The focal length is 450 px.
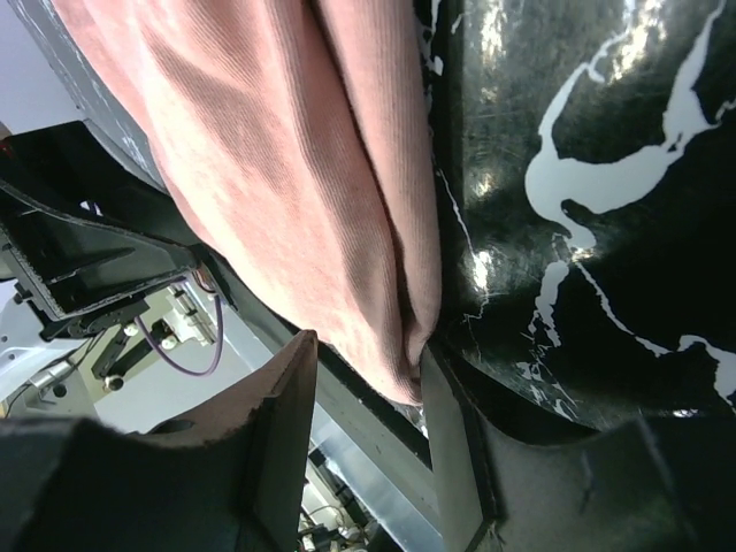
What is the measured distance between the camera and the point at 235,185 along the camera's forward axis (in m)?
0.133

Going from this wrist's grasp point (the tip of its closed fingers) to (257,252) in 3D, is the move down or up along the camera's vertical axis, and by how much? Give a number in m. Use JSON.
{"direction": "up", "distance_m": 0.029}

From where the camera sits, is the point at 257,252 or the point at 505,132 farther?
the point at 257,252

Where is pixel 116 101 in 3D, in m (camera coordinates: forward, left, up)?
(0.350, 0.201, 0.141)

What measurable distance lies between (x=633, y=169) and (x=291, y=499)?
9.5cm

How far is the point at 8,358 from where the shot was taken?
41.9 cm

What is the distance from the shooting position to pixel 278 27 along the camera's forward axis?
8.2 cm

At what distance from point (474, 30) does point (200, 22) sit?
5.7cm

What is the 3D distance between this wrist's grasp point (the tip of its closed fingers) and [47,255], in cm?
21.4

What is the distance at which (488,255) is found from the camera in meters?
0.103

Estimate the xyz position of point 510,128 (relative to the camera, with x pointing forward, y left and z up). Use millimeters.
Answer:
(77, -24, 26)

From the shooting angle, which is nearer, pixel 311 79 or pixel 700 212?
pixel 700 212

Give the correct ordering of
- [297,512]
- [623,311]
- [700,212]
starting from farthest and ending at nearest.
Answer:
[297,512]
[623,311]
[700,212]

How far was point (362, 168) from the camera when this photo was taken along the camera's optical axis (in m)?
0.102

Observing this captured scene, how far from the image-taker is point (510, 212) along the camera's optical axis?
89mm

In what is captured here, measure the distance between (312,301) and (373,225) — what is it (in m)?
0.061

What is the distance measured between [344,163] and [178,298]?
1428 millimetres

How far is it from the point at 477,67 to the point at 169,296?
1525 millimetres

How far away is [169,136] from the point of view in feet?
0.413

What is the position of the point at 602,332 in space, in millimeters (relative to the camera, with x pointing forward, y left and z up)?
(89, -46, -10)

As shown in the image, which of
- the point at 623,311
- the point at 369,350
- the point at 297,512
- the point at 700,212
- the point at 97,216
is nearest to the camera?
the point at 700,212

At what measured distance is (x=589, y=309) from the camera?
0.290 ft

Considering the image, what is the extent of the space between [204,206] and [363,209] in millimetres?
70

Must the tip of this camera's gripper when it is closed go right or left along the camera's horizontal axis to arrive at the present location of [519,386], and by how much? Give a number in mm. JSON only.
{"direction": "right", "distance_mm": 43}

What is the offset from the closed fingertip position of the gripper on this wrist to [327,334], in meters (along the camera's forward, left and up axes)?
(0.020, 0.015, -0.001)

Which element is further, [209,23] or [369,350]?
[369,350]

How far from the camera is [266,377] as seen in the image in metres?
0.102
